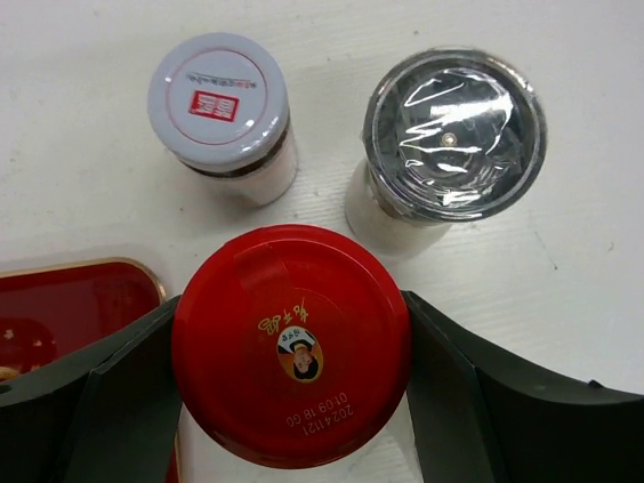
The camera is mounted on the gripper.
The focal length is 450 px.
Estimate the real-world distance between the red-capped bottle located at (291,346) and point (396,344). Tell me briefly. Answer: About 2.8 cm, straight-line.
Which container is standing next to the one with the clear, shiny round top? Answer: The container with the pale lid bearing a small red label is next to it, on the left.
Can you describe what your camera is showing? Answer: Looking down at a white surface, I see a round red lid between my dark gripper fingers, two other lidded containers behind it, and part of a dark red tray-like object at the left.
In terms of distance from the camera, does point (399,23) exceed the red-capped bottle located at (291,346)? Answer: yes
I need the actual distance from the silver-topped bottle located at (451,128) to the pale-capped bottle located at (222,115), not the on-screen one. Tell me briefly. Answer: Estimated: 9.7 cm.
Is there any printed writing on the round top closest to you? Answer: Yes, there is printed writing on it.
